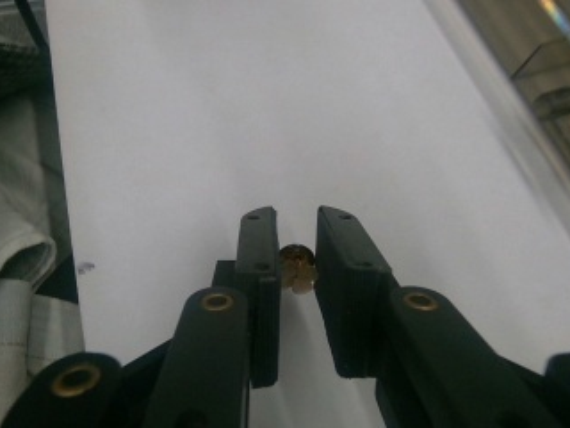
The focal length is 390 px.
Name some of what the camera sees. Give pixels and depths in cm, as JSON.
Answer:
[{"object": "white tabletop", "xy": [234, 107], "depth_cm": 14.8}]

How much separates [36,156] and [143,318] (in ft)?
0.499

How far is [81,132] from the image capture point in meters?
0.137

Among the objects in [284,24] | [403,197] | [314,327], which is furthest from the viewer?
[284,24]

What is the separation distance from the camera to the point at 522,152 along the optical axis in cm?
15.6

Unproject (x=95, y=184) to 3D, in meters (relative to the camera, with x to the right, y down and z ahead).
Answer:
(-0.066, -0.010, 0.130)

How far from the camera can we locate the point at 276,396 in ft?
0.373

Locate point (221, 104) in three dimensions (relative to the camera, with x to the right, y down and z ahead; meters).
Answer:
(-0.025, -0.042, 0.148)

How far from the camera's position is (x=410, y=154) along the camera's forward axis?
0.492 feet

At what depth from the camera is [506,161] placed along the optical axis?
0.154 meters

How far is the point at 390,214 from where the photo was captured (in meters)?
0.140

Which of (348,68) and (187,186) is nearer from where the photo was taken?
(187,186)

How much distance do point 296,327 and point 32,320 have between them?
11.3 centimetres

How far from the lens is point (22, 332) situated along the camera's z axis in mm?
144

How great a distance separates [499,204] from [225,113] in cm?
10.6

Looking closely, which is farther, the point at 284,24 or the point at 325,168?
the point at 284,24

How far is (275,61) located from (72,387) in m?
0.142

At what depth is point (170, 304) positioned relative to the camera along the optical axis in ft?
0.389
